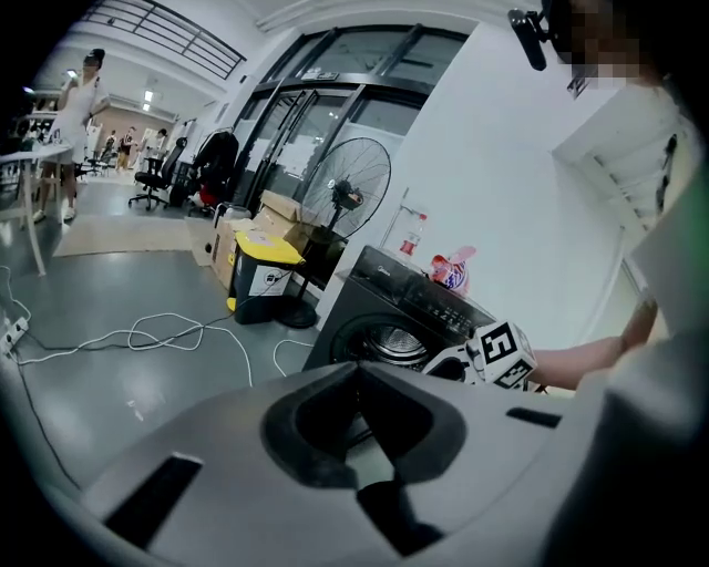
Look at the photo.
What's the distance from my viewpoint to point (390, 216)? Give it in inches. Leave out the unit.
48.4

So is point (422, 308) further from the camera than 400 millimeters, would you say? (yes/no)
Yes.

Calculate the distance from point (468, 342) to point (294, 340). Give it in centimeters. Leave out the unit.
115.0

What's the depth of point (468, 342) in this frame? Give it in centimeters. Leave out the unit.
23.8

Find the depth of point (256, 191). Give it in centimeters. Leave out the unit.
206.4

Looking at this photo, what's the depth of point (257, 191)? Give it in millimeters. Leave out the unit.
2059

